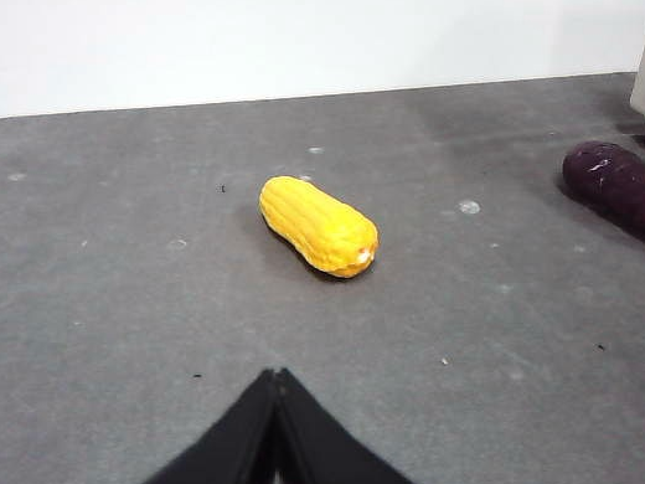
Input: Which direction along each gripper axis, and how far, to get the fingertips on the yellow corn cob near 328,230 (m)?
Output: Go 0.033 m to the right, 0.029 m down and 0.243 m forward.
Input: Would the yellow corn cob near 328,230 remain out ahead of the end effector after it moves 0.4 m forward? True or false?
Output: false
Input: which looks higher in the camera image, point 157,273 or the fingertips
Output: In the camera image, point 157,273 appears higher than the fingertips.
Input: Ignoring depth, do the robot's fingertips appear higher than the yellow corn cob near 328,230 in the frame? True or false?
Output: False.
